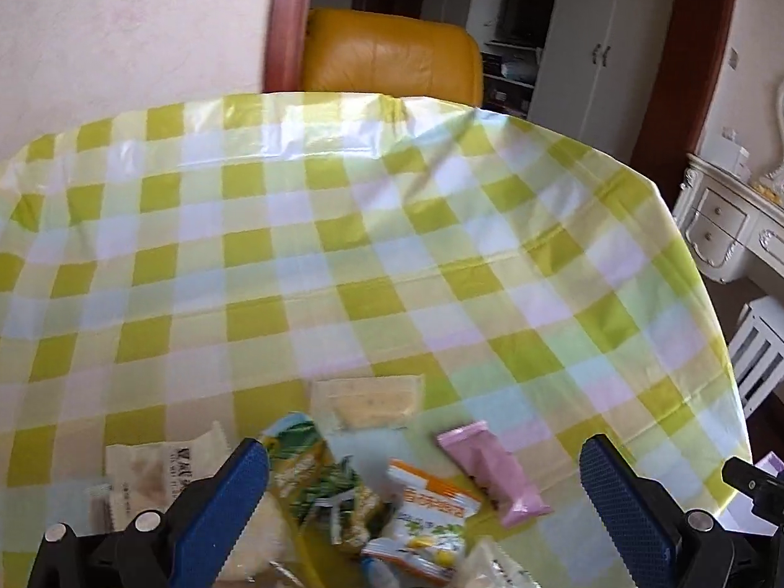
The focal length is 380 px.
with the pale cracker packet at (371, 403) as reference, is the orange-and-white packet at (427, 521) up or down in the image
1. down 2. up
1
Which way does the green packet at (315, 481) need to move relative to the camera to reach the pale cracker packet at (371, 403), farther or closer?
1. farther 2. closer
1
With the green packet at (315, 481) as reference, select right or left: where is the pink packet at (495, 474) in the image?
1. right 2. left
1
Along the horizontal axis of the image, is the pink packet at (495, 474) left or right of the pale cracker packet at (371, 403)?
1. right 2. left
1
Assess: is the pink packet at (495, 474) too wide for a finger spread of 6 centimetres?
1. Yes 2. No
2
